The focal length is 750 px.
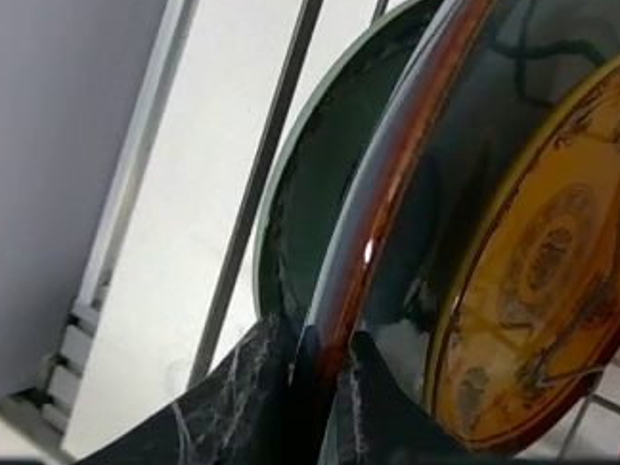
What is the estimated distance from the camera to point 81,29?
0.393 meters

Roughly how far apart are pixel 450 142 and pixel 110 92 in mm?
305

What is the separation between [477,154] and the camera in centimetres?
16.6

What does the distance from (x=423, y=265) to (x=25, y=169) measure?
0.301 metres

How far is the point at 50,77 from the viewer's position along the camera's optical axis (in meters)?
0.392

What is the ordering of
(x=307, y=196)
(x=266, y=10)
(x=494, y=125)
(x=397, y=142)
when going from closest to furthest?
1. (x=397, y=142)
2. (x=494, y=125)
3. (x=307, y=196)
4. (x=266, y=10)

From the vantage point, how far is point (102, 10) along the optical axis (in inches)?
15.59

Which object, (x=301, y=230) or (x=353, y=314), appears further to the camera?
(x=301, y=230)

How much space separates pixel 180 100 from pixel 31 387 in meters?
0.218

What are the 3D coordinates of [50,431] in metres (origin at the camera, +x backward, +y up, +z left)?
(-0.471, -0.124, 0.161)

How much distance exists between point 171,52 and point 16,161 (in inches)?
3.90

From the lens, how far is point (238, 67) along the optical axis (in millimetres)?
381

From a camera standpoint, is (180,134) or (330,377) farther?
(180,134)

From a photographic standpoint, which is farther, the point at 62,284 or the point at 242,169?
the point at 62,284

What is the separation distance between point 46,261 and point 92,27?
0.138 metres

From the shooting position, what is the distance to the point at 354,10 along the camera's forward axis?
34.9 cm

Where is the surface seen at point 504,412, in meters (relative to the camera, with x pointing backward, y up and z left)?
(-0.256, -0.062, -0.068)

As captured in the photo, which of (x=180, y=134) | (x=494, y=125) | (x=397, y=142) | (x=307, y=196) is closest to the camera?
(x=397, y=142)

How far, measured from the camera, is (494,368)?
24.0 centimetres

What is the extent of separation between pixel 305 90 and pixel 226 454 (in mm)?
297

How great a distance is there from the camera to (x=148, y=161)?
412mm

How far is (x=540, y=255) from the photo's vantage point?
9.22 inches

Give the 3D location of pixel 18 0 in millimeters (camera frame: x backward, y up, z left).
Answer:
(-359, 108, 136)
